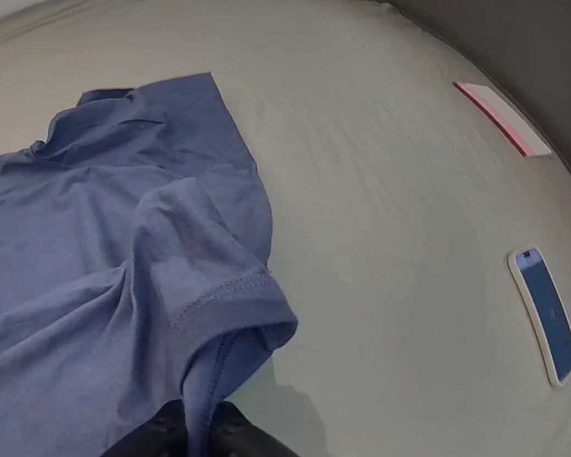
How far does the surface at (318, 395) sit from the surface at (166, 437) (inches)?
5.8 inches
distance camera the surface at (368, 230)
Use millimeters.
288 millimeters
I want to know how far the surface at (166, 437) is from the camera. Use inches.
2.8 inches
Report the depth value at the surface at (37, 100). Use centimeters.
35.0 centimeters
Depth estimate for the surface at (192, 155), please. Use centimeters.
28.9 centimeters
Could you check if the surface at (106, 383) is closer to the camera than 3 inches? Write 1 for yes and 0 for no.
0
